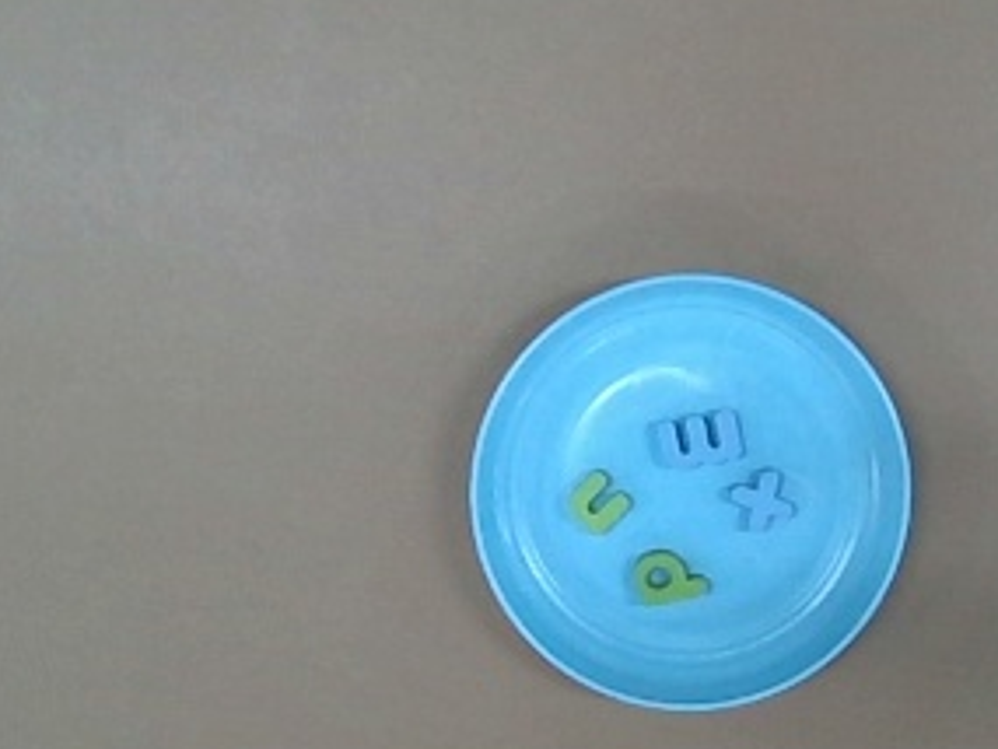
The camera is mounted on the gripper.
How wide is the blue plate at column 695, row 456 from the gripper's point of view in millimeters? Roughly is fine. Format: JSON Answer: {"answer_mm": 199}
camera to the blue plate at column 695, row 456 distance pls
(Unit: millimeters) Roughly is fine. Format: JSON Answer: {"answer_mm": 636}
